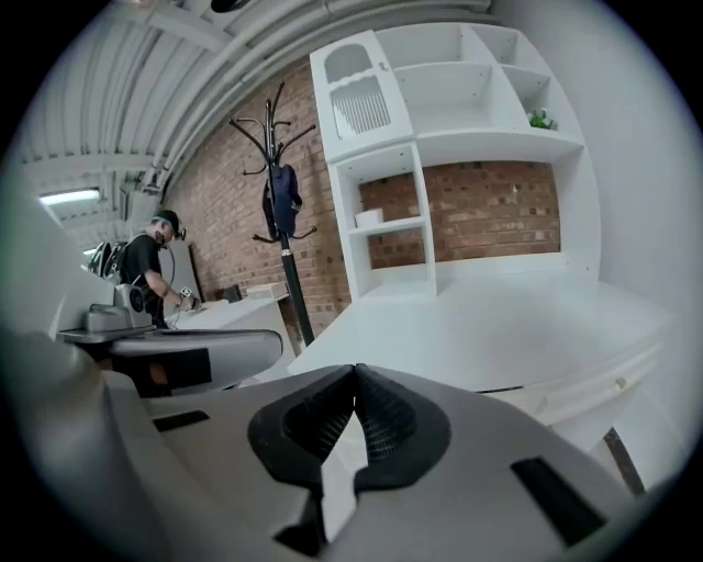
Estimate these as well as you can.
The range from the camera to the surface at <327, 224> is ninety-one centimetres.
Between the surface at <339, 356> and the surface at <489, 379>, the lens is nearest to the surface at <489, 379>.
The segment joining the surface at <382, 248> and the surface at <294, 175> has a length of fifty-three centimetres.
Between the surface at <242, 349> and the surface at <382, 248>, the one that lies farther from the camera is the surface at <382, 248>.
